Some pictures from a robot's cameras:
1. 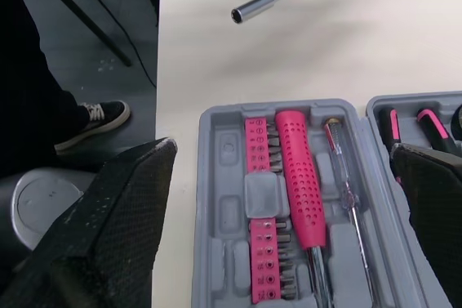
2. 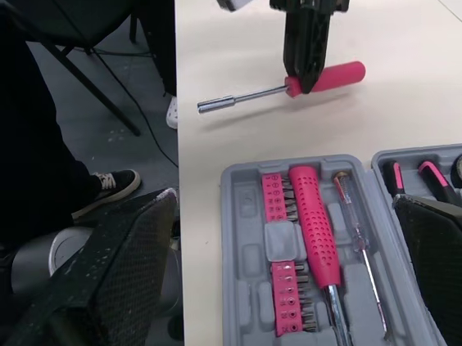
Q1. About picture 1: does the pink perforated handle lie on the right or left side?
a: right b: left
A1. a

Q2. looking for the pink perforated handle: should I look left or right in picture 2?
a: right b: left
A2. a

